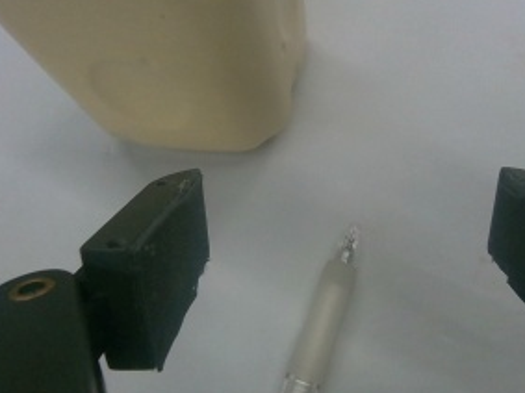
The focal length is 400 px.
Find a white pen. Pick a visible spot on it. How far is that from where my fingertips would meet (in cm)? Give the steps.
Where the fingertips would meet: pixel (352, 219), depth ≈ 11.2 cm
White pen: pixel (305, 375), depth ≈ 12.9 cm
Forward = object depth - fingertip depth = 12.9 - 11.2 = 1.7 cm
Right of the fingertips ≈ -1.4 cm
Down from the fingertips ≈ 5.1 cm
Total distance = √(forward² + right² + down²) = √(1.7² + (-1.4)² + 5.1²) = 5.6 cm
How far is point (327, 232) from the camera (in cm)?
15.2
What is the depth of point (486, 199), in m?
0.152
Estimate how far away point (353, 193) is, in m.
0.158
